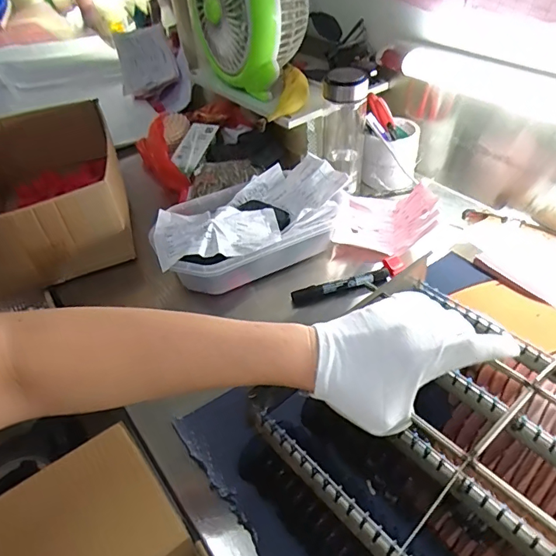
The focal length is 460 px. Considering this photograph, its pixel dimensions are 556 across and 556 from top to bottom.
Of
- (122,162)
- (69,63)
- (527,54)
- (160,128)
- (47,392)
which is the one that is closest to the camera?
(47,392)

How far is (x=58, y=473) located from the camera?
44.6 cm

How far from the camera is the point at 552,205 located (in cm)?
68.1

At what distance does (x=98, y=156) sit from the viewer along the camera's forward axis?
79.6cm

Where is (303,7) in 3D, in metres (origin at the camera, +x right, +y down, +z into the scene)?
(0.039, -0.412, 0.708)

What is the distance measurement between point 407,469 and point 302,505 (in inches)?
3.48

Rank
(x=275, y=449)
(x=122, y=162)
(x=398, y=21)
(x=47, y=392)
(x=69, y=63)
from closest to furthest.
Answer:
1. (x=47, y=392)
2. (x=275, y=449)
3. (x=398, y=21)
4. (x=122, y=162)
5. (x=69, y=63)

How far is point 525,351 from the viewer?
42.9cm

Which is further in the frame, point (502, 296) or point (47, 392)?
point (502, 296)

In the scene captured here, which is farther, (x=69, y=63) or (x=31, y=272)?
(x=69, y=63)

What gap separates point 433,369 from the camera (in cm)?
34.4

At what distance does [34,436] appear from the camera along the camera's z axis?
23.55 inches

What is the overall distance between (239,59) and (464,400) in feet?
2.040

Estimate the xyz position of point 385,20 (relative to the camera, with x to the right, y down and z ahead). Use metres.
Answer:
(0.173, -0.414, 0.745)

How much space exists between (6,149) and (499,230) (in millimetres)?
776

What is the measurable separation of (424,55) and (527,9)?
160 mm

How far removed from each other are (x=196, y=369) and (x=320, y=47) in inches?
26.76

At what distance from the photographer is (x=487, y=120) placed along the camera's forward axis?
82.4 centimetres

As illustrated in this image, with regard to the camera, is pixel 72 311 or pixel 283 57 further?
pixel 283 57

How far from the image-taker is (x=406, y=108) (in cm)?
82.0

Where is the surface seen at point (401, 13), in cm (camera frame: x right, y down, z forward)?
(18.8, -40.3, 70.9)

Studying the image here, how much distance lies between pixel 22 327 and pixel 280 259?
1.186 ft

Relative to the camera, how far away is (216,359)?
1.092ft
